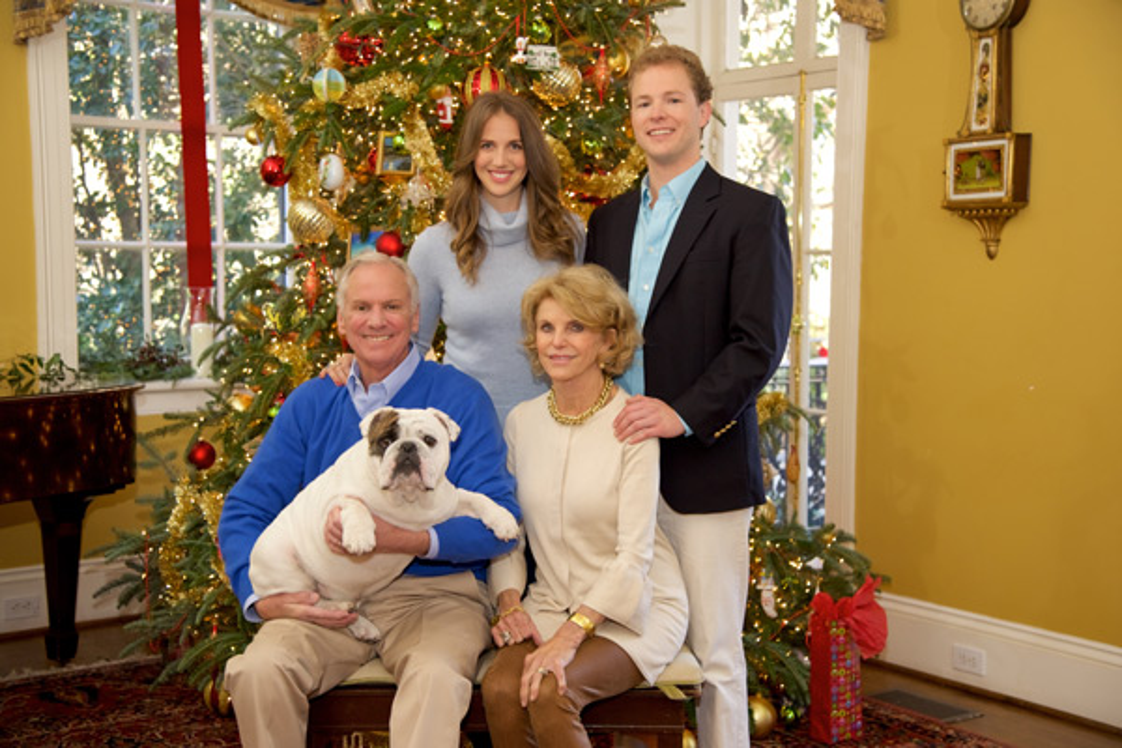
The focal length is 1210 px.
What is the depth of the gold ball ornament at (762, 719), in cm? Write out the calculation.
Endpoints: (760, 695), (763, 738)
Physical span ≈ 13.4 cm
Span in pixels = √((763 - 760)² + (738 - 695)²) = 43 px
Distance = focal length · physical span / span in pixels = 1210 · 13.4 / 43 = 377.1 cm
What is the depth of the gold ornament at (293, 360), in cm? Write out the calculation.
Endpoints: (273, 340), (302, 382)
Physical span ≈ 15.5 cm
Span in pixels = √((302 - 273)² + (382 - 340)²) = 51 px
Distance = focal length · physical span / span in pixels = 1210 · 15.5 / 51 = 367.7 cm
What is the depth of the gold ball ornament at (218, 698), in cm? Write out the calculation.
Endpoints: (213, 681), (213, 712)
Physical span ≈ 10.3 cm
Span in pixels = 712 - 681 = 31 px
Distance = focal length · physical span / span in pixels = 1210 · 10.3 / 31 = 402.0 cm
